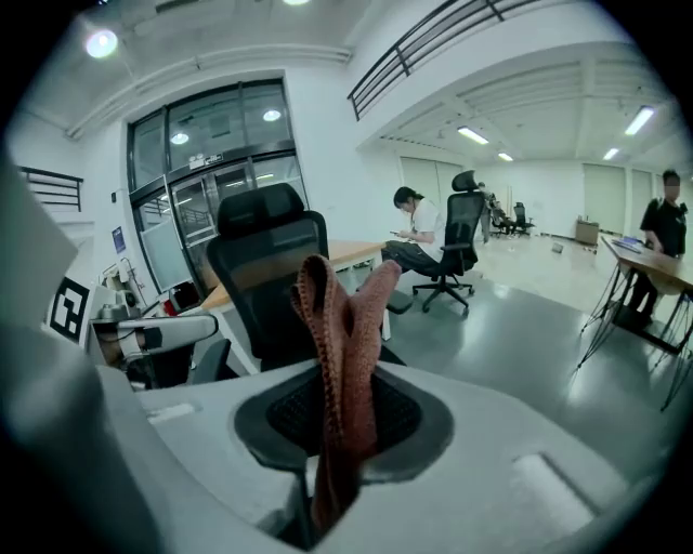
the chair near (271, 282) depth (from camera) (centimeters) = 62.2
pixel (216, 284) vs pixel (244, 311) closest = pixel (244, 311)
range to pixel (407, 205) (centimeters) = 130.0
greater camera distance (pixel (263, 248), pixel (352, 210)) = pixel (352, 210)
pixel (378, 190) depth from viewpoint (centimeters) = 321.0
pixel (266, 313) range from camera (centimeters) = 61.4
